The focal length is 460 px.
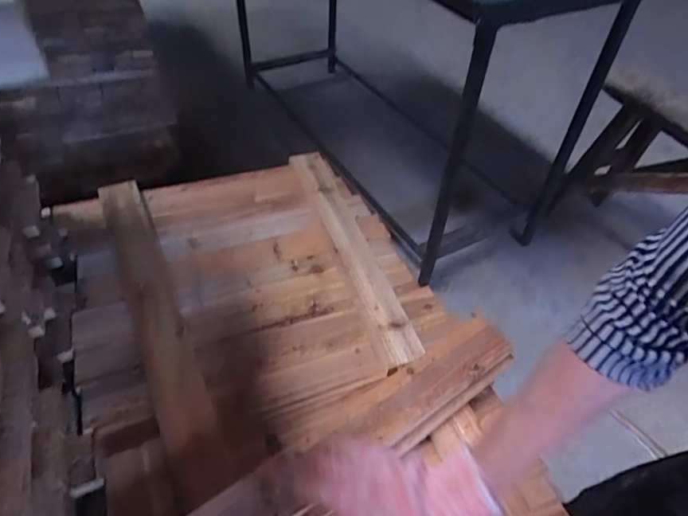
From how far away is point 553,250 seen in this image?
1.397m

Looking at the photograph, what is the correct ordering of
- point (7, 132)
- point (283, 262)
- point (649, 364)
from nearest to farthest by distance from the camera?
point (649, 364), point (283, 262), point (7, 132)

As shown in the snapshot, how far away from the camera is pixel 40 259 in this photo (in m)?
0.719

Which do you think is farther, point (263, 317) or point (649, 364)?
point (263, 317)

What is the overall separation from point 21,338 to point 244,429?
27.4 centimetres

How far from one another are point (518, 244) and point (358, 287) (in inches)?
33.59

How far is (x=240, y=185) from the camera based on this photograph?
2.966 ft

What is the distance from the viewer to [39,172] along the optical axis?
4.034ft

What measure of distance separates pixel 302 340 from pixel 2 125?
96.6 centimetres

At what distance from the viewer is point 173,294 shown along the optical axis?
2.331 feet

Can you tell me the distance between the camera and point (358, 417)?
0.529m

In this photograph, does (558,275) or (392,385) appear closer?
(392,385)

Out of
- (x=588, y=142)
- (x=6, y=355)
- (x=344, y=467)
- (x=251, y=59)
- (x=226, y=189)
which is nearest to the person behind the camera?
(x=344, y=467)

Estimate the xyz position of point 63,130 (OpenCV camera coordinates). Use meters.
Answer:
(-0.701, -0.317, 1.181)

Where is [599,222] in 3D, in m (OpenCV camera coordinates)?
(0.828, -0.114, 1.481)

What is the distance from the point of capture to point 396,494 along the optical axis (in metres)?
0.402

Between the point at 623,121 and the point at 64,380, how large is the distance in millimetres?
1407

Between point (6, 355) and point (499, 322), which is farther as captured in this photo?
point (499, 322)

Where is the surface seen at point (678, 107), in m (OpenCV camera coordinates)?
(0.827, -0.371, 1.125)

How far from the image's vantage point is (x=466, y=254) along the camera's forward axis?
1.336 meters

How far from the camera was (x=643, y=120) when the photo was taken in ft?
4.138

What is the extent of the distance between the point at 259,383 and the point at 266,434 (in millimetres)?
72

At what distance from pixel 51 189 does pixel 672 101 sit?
1614 millimetres
